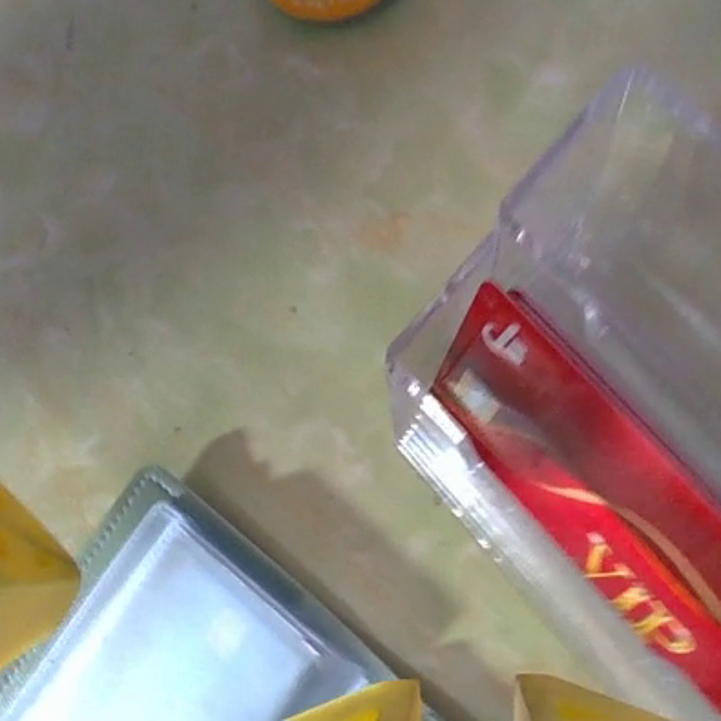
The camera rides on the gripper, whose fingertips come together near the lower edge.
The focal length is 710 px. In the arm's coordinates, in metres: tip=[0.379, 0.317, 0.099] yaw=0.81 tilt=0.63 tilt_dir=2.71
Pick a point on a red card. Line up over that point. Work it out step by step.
Red card: pixel (718, 606)
Where the gripper would land: (545, 636)
Offset right in the picture ≈ 0.036 m
Offset up in the picture ≈ 0.010 m
Picture right, in the arm's axes = (cos(yaw), sin(yaw)) = (cos(0.81), sin(0.81)) = (0.689, 0.724)
Picture up, in the arm's axes = (-sin(yaw), cos(yaw)) = (-0.724, 0.689)
Move = offset right * picture right + offset up * picture up = 0.036 * (0.689, 0.724) + 0.010 * (-0.724, 0.689) = (0.018, 0.033) m
New position = tip + move = (0.379, 0.317) + (0.018, 0.033) = (0.397, 0.350) m
Distance to move = sqrt(0.018^2 + 0.033^2) = 0.038 m
Already lined up (within 0.02 m)? 0.038 >= 0.02, so no
